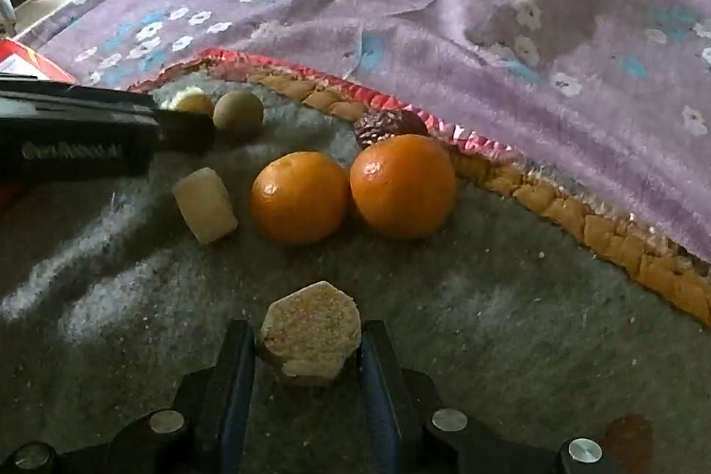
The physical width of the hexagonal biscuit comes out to 25 mm.
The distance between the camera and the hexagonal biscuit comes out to 112 mm.
